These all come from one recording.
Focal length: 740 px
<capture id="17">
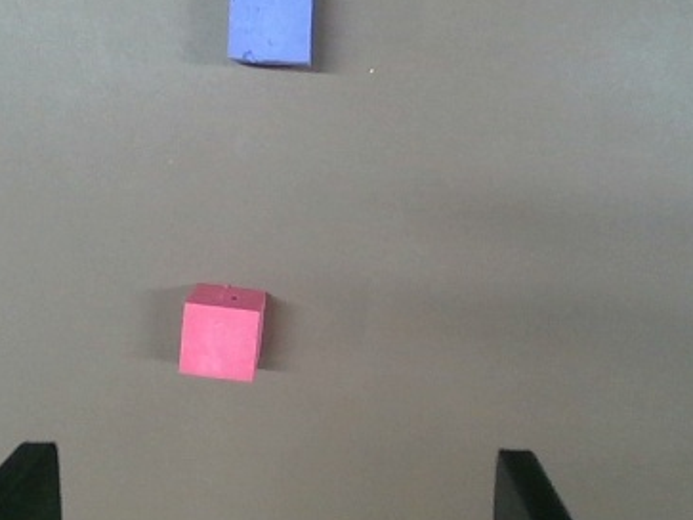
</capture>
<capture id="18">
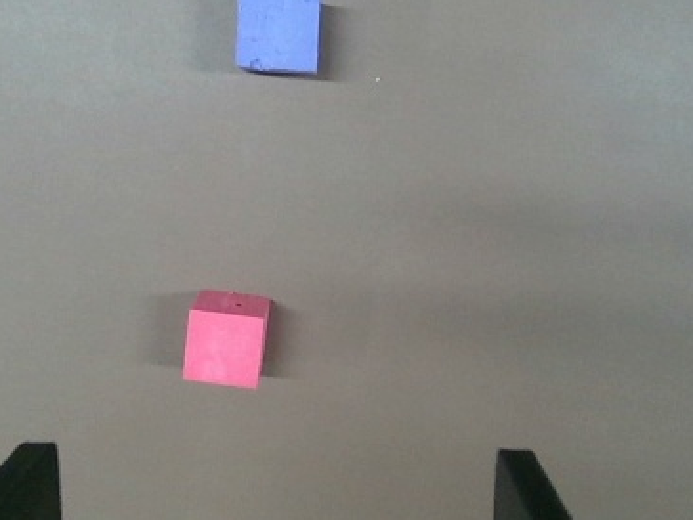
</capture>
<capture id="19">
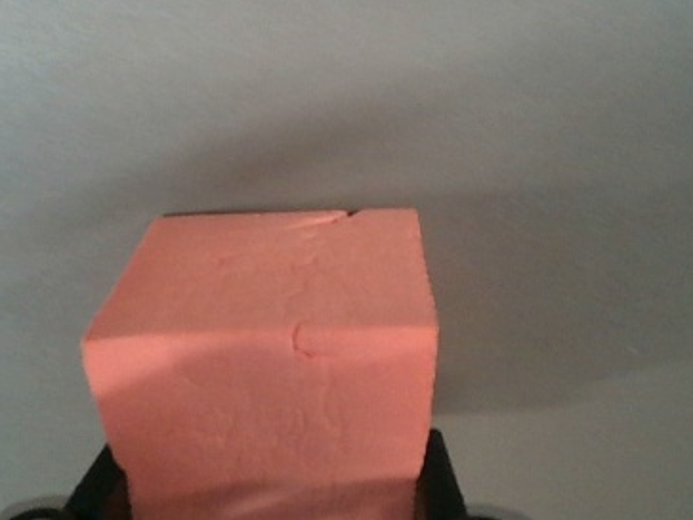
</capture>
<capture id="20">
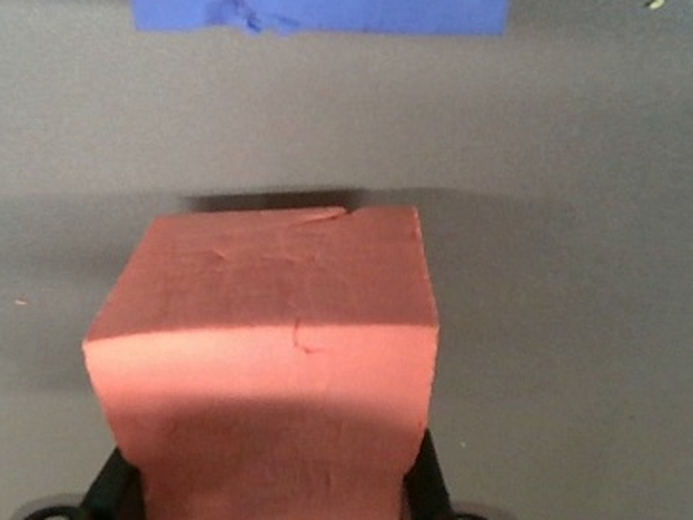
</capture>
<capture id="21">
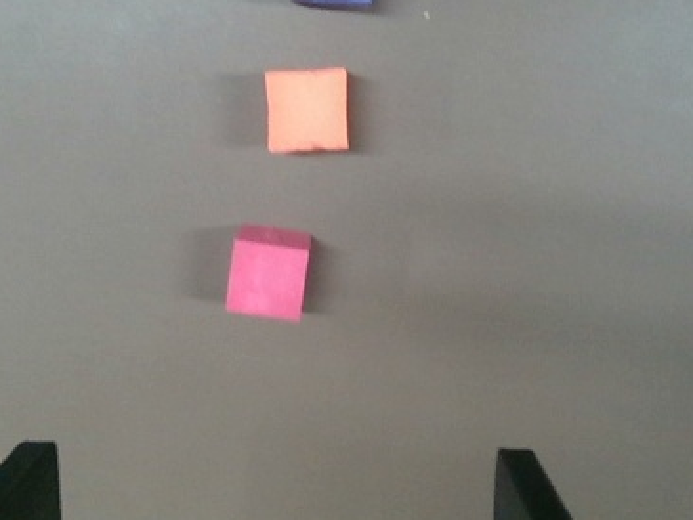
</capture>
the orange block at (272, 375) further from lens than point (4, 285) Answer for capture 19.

No.

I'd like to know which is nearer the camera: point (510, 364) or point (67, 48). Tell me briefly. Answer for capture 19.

Point (67, 48) is in front.

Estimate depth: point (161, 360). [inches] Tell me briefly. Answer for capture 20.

5.2 inches or so.

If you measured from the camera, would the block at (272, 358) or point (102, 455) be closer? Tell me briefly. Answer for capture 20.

Going with the block at (272, 358).

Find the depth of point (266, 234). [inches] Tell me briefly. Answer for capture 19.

Roughly 6.5 inches.

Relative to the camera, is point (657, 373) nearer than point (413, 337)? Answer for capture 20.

No.

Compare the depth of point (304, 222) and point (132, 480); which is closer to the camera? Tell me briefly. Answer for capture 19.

Point (132, 480) is the nearer one.

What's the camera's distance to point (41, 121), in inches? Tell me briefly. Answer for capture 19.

Its depth is about 6.6 inches.

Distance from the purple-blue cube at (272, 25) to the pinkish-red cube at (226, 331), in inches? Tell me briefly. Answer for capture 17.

About 9.4 inches apart.

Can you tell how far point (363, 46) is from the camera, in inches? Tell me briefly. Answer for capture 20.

6.9 inches.

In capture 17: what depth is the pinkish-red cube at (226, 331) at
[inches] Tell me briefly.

I'd say 23.2 inches.

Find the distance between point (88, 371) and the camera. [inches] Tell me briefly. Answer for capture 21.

Point (88, 371) sits about 25.9 inches away.

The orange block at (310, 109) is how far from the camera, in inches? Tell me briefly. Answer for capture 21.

Approximately 21.8 inches.

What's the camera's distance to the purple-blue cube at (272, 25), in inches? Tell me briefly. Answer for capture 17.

Roughly 21.1 inches.

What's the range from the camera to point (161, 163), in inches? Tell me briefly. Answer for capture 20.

Its depth is about 7.4 inches.

